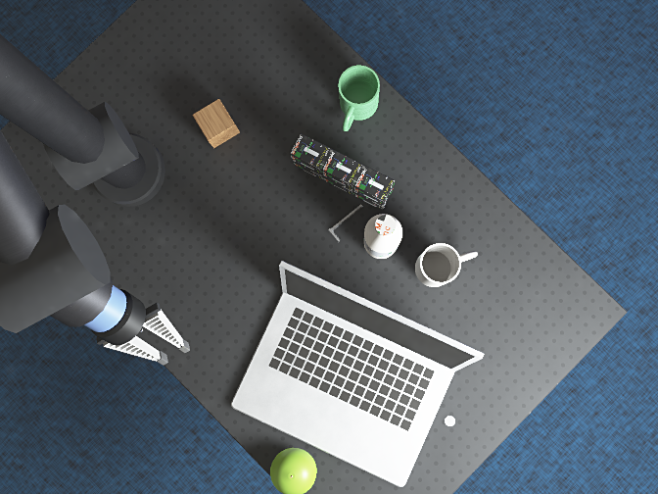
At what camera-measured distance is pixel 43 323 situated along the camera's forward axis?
2.18 meters

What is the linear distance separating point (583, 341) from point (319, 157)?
55.3cm

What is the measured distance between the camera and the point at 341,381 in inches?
49.85

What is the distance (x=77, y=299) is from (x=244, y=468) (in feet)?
4.80

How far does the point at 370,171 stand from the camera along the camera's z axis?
121.4 centimetres

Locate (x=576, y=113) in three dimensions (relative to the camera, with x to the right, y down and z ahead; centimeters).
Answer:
(73.5, -39.7, 218.2)

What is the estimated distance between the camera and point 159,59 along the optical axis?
4.429 ft

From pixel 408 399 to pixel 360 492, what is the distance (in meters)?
0.18

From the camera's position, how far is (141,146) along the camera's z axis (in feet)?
4.26

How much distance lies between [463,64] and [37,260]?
172.4 centimetres

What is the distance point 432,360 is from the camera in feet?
4.12

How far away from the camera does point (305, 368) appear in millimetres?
1271

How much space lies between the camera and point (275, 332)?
50.40 inches

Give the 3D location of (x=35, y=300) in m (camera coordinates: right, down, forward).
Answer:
(-0.293, 0.053, 0.746)

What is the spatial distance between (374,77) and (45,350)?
141.9 cm

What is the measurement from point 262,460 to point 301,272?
0.38 metres

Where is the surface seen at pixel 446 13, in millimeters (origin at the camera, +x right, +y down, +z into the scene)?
(357, -706, 2228)

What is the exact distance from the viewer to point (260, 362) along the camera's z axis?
1.28 m
